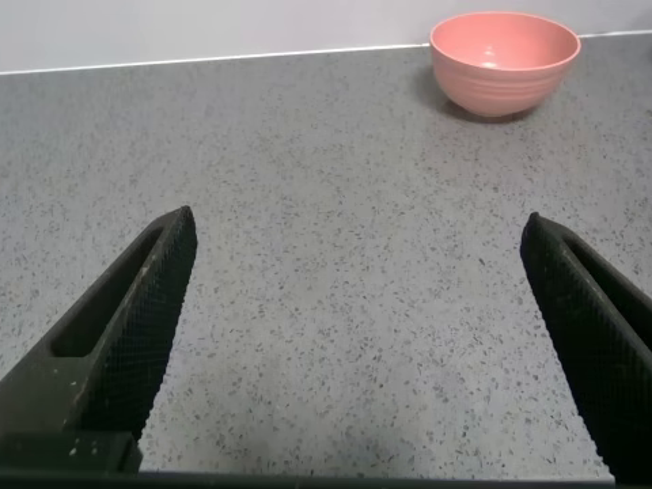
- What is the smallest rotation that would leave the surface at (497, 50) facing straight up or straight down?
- around 54 degrees
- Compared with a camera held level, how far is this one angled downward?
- around 46 degrees
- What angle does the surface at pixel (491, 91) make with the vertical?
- around 15 degrees
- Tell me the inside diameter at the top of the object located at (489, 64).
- around 13.8 cm
